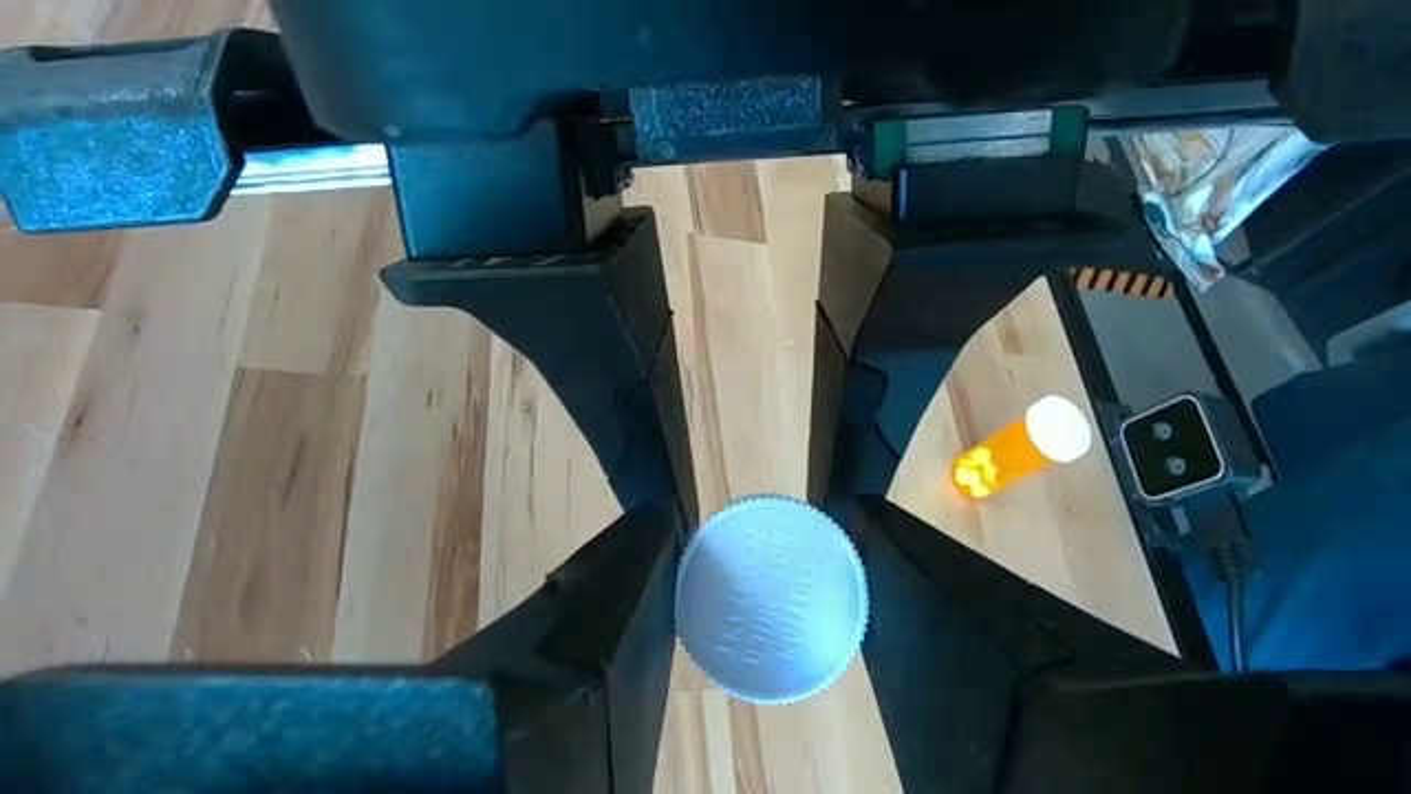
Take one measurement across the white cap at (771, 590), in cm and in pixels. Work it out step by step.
Actual size ≈ 2.6 cm
Endpoints: (771, 497), (771, 702)
Size in the image = 702 - 497 = 205 px
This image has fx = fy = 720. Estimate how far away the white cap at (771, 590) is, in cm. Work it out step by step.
Depth = focal length · actual size / size in the image = 720 · 2.6 / 205 = 9.1 cm
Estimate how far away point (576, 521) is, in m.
0.273
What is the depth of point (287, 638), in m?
0.225
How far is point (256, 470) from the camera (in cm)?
24.3
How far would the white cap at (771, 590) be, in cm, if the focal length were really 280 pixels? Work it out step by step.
Depth = focal length · actual size / size in the image = 280 · 2.6 / 205 = 3.6 cm
